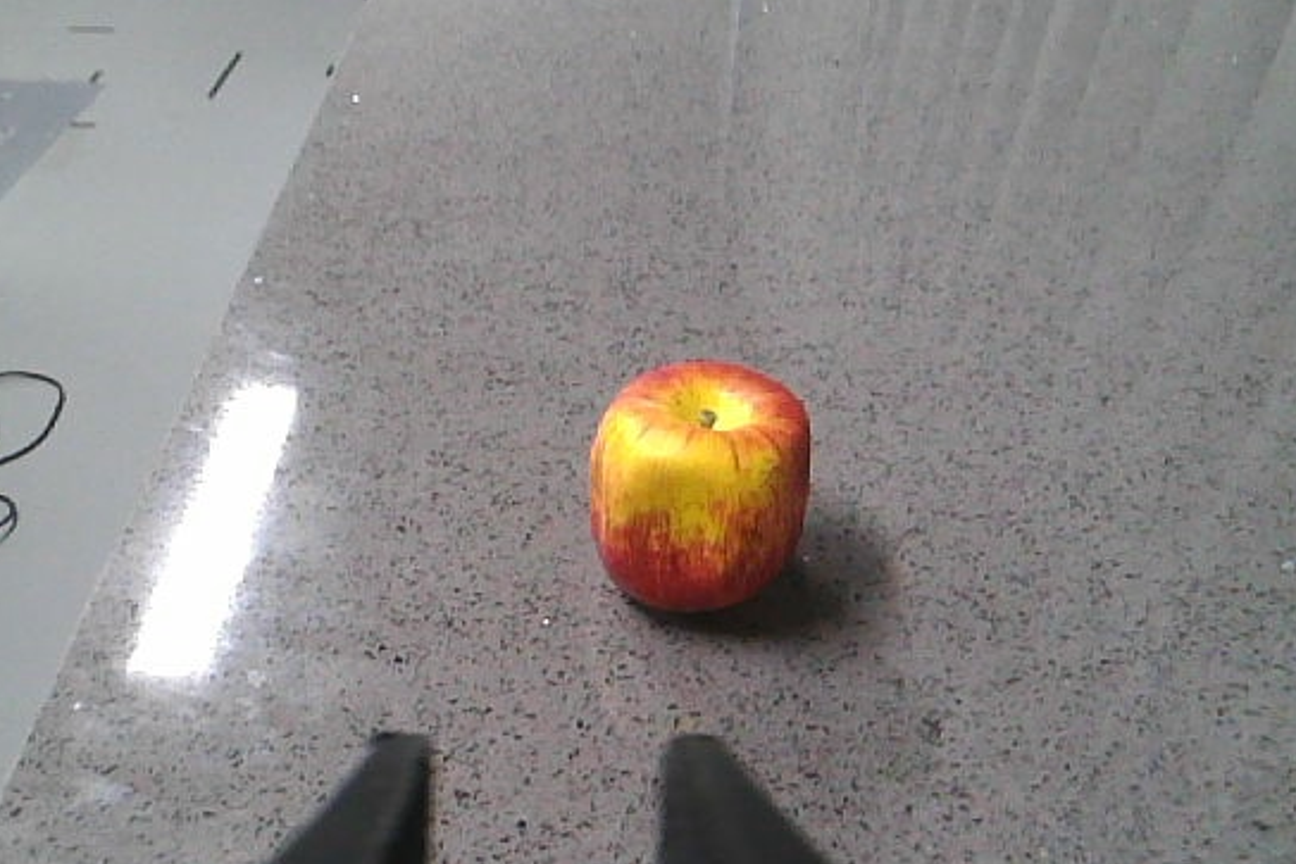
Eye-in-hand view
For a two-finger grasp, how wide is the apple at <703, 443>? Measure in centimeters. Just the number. 6.4
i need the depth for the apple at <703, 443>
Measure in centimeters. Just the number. 33.2
